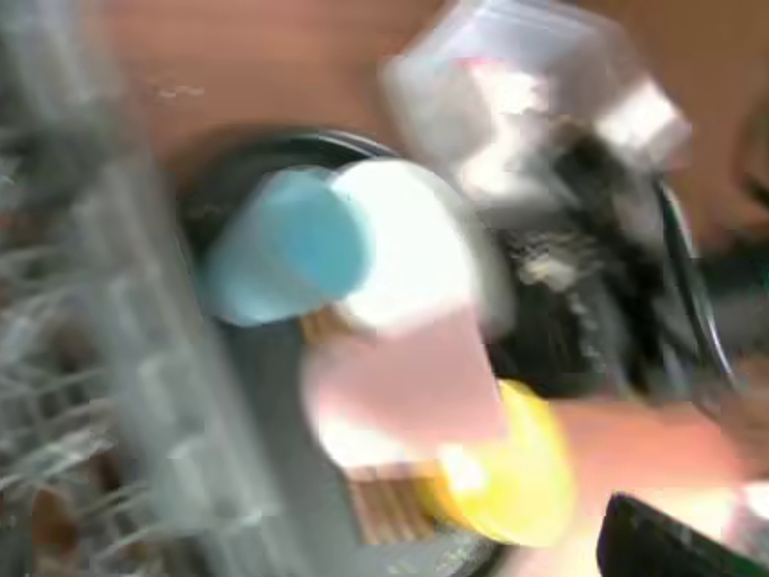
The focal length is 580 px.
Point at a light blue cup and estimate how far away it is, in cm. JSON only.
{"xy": [289, 257], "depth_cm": 30.5}
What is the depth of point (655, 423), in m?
0.67
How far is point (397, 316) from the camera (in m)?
0.46
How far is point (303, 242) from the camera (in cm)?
31.2
